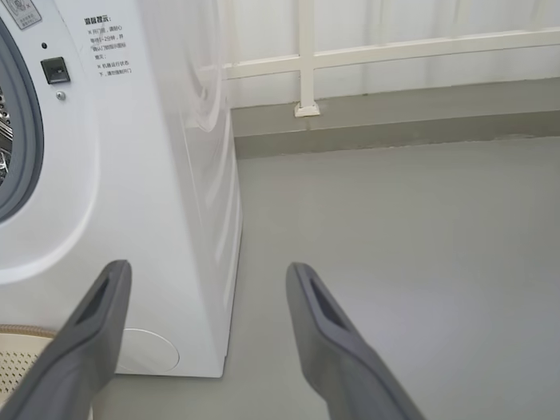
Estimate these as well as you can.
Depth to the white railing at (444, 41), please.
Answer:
approximately 42.4 inches
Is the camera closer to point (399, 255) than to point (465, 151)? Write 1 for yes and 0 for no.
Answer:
1
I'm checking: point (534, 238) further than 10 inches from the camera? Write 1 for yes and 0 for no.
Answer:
1
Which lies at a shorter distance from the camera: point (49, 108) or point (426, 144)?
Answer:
point (49, 108)
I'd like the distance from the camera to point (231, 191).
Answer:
approximately 27.2 inches
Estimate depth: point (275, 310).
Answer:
approximately 26.1 inches
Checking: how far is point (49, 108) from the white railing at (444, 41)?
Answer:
approximately 40.2 inches
